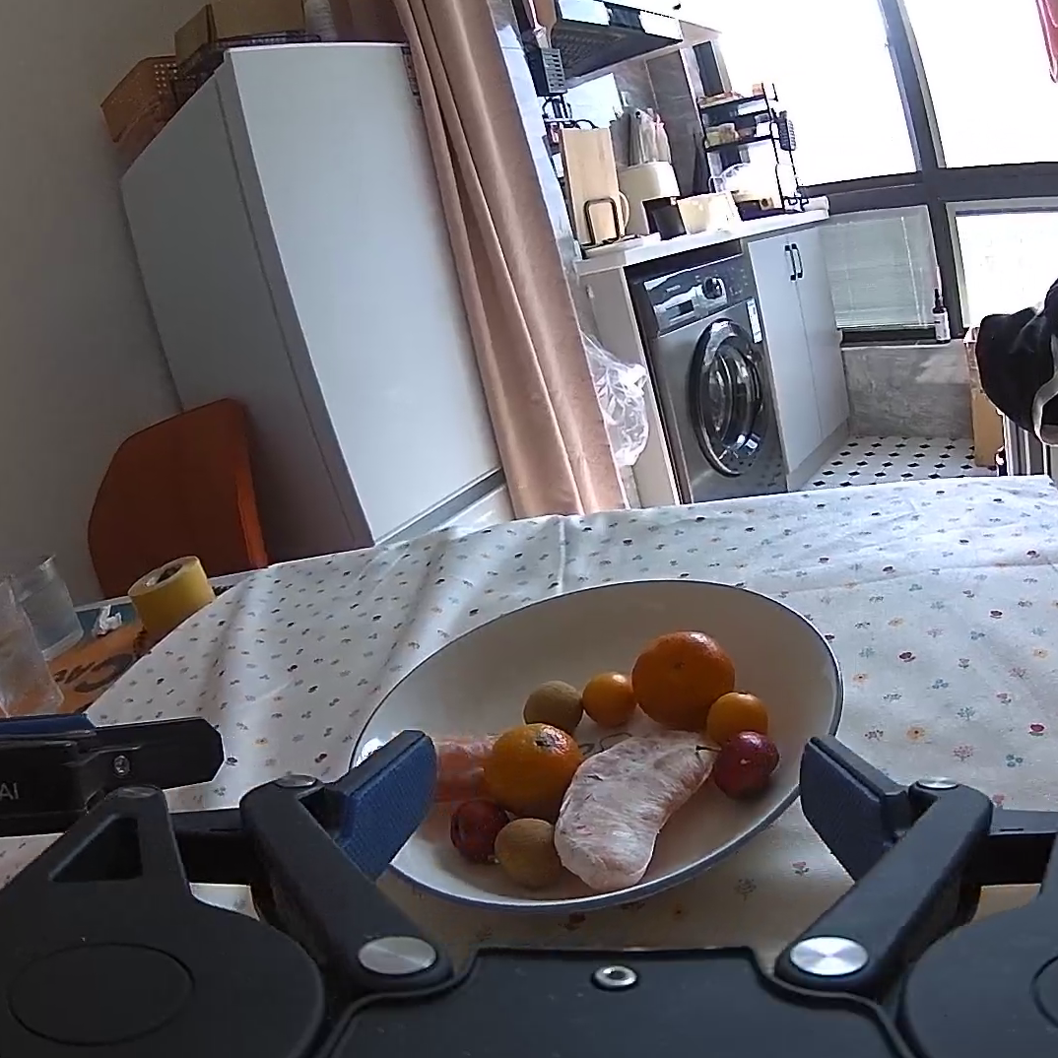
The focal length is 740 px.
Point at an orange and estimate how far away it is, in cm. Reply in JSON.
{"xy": [683, 671], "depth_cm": 30.1}
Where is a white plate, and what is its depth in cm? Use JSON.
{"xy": [470, 689], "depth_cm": 35.2}
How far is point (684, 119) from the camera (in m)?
2.490
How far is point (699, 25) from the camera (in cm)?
204.2
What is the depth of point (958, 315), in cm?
241.5
